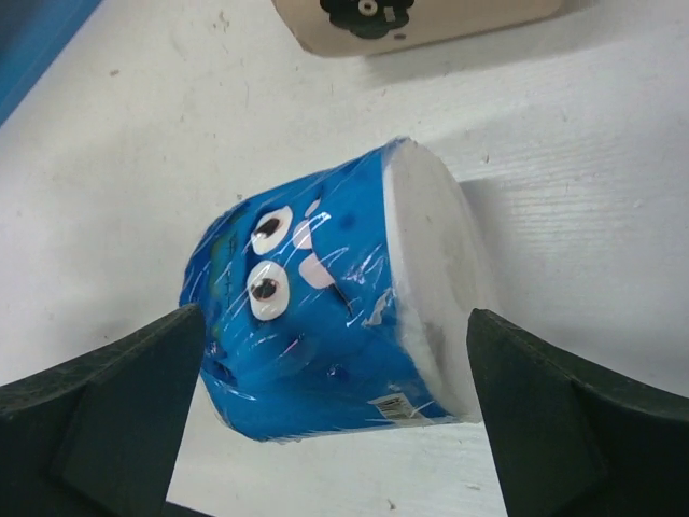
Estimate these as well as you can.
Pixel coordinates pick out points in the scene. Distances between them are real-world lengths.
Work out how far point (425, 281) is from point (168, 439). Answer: 0.086 m
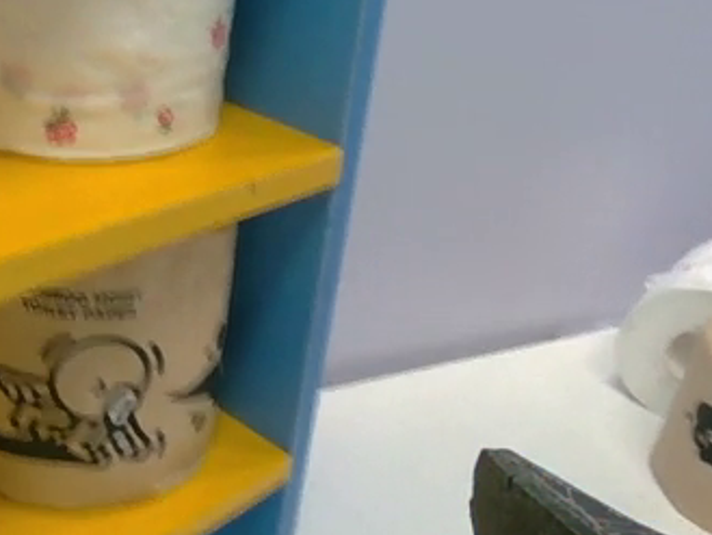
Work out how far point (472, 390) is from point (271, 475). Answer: 0.360 m
